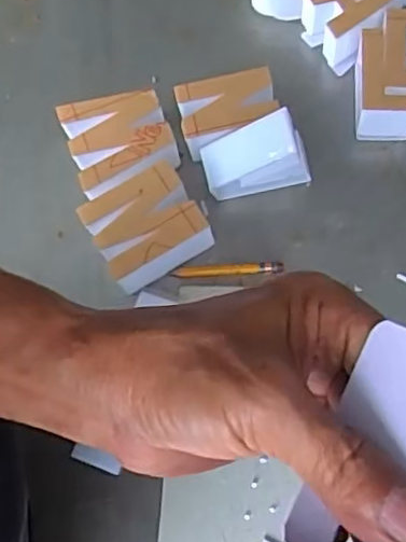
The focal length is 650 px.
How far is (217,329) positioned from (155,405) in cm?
3.0

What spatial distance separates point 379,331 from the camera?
21.9 centimetres

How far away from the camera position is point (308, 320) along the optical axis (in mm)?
224

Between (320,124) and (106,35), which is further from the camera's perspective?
(106,35)

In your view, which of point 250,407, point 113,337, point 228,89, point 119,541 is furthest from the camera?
point 228,89

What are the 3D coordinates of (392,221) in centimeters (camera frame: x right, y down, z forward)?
(16.0, -4.2, 53.1)

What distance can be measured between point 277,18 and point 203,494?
424mm

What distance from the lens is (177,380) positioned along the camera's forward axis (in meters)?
0.21

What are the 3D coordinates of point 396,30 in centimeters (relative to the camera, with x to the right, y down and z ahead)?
(17.0, -21.1, 54.3)

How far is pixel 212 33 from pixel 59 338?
1.533 feet

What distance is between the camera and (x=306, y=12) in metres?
0.57

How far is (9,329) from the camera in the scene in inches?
9.41

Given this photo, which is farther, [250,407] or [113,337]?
[113,337]

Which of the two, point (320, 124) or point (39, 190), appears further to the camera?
point (39, 190)

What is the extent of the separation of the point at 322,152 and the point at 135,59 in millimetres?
210

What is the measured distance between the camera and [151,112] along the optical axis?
0.54 m

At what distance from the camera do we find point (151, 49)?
0.62 m

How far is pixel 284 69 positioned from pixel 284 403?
46.8 centimetres

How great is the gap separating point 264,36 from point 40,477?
1.413ft

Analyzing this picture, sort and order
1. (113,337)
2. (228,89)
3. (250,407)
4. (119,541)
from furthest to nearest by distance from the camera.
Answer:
(228,89), (119,541), (113,337), (250,407)

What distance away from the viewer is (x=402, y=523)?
190mm

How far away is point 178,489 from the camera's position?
0.48 m

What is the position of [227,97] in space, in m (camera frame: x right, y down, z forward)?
(0.021, -0.146, 0.537)
